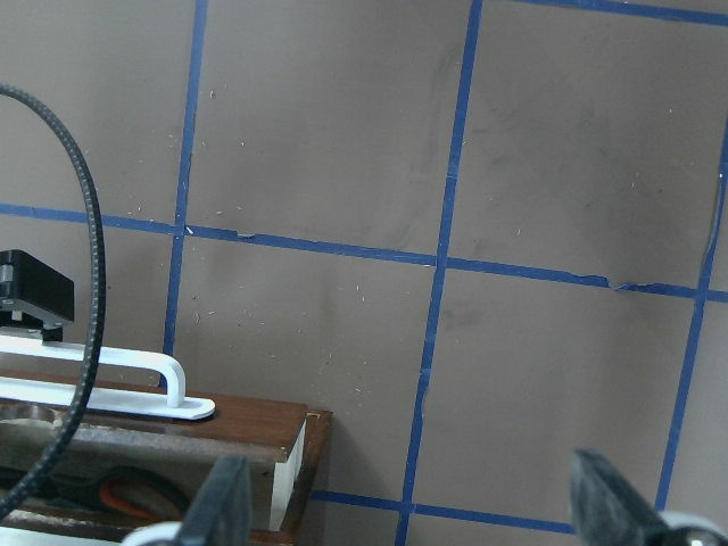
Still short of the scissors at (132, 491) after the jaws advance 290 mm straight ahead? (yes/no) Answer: No.
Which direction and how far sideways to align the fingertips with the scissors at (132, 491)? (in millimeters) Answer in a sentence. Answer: The lateral shift required before the jaws line up with the scissors at (132, 491) is 175 mm left.
